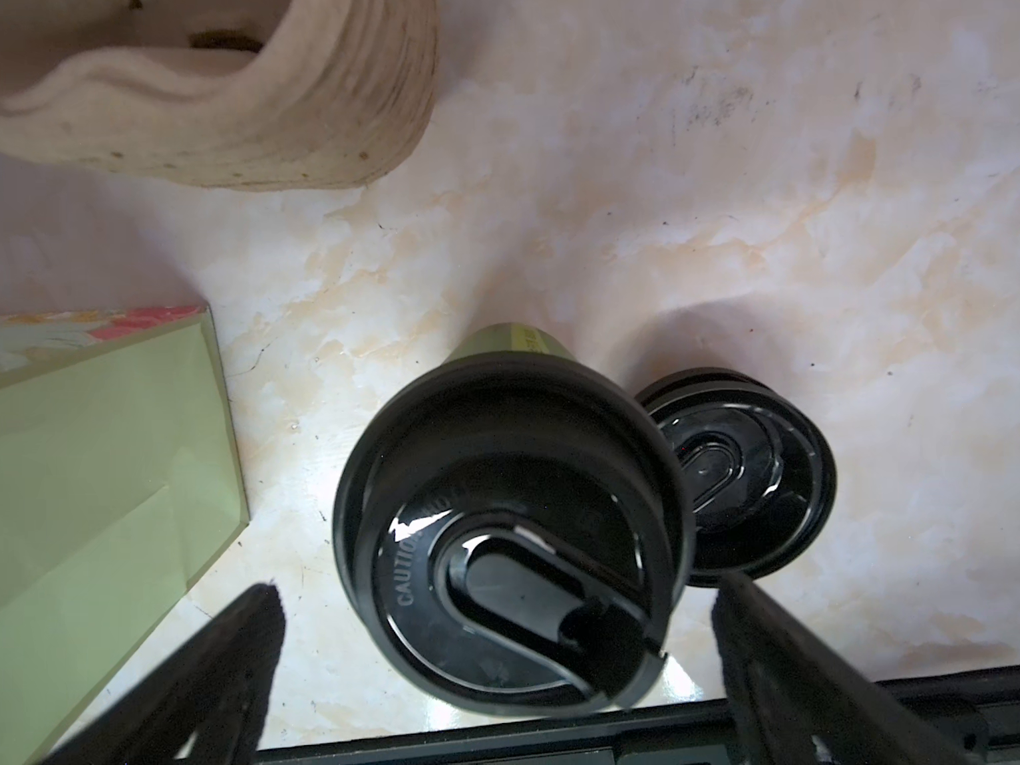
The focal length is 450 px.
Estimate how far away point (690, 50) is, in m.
0.181
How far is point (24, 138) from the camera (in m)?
0.086
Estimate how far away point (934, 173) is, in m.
0.188
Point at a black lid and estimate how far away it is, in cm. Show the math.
Position in the image: (511, 517)
Edge pixels: (508, 713), (516, 353)
Size in the image = sqrt((516 - 508)**2 + (713 - 353)**2) = 360 px
Physical size ~ 8.2 cm
Distance from the camera = focal length * physical size / size in the image = 450 * 8.2 / 360 = 10.2 cm
